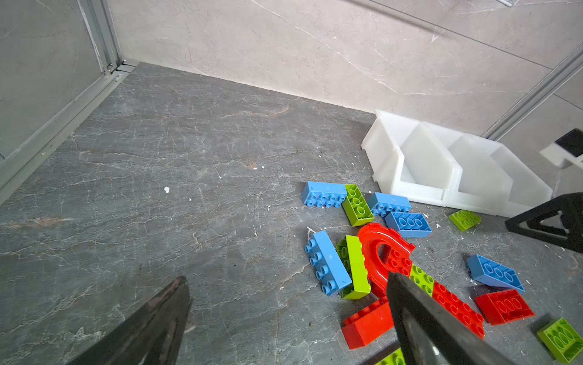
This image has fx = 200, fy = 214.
Is the blue brick at 332,275 on the gripper's line, within 5 cm? No.
distance left right from fingers to the lime green brick at 349,248? Use a full sentence. The sideways correction needed to align the end effector with the lime green brick at 349,248 is 7.6 cm right.
Estimate how far from the lens the blue brick at 332,275 is. Tell me briefly. The depth of the blue brick at 332,275 is 23.0 cm.
From the fingertips, how far forward (along the gripper axis) is the lime green brick at 349,248? Use a full sentence. Only counting the approach direction, the lime green brick at 349,248 is forward of the fingertip plane by 12.9 cm.
